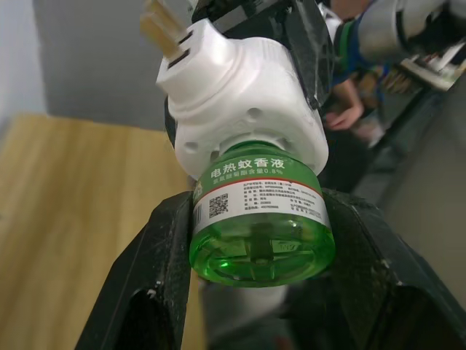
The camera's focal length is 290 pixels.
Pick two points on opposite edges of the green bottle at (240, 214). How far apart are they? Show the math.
Actual span ≈ 3.7 cm
Endpoints: (192, 214), (327, 214)
Span in pixels = 327 − 192 = 135 px
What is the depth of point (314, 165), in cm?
10.5
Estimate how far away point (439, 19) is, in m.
0.244
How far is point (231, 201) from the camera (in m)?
0.074
